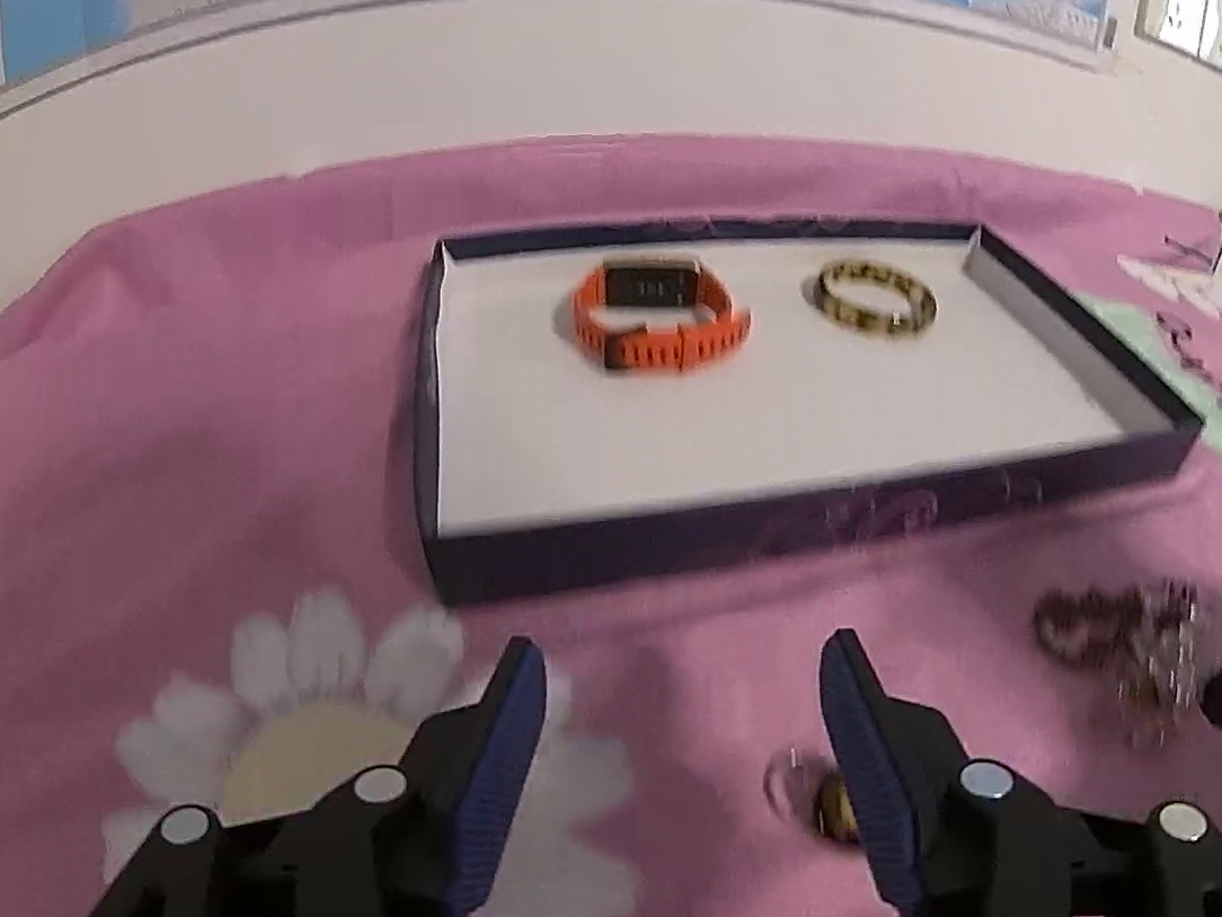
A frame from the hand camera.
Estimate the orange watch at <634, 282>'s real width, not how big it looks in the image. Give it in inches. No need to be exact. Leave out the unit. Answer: 3
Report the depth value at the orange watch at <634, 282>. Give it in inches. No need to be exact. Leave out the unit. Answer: 12
